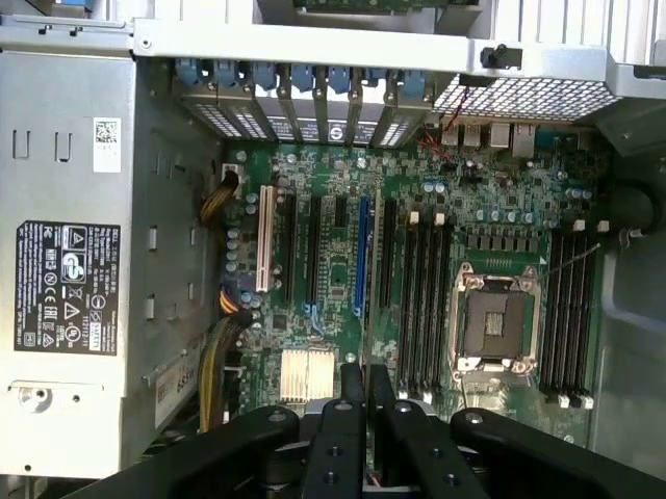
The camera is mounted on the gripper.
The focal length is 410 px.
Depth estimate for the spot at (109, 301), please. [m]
0.198 meters

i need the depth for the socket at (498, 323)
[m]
0.349 meters

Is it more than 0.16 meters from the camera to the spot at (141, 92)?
yes

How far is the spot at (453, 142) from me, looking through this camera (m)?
0.331 meters

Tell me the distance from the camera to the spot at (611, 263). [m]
0.344 meters

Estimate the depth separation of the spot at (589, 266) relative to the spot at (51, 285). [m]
0.148 meters

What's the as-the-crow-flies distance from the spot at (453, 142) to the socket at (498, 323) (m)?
0.157 meters

